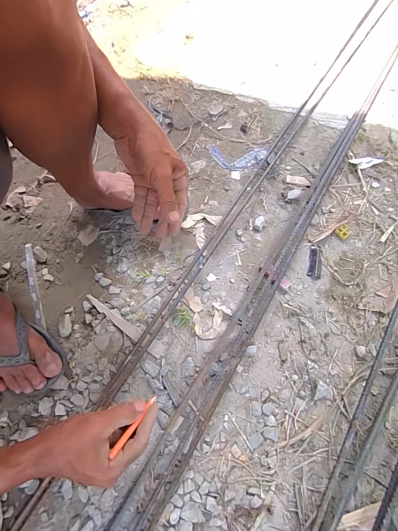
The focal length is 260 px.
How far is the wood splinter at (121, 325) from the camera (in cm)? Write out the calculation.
Edges: (86, 297), (163, 354)
True span: about 18.4 cm
Span in the image = sqrt((163 - 86)^2 + (354 - 297)^2) = 96 px
Distance = focal length * true span / span in the image = 260 * 18.4 / 96 = 49.8 cm
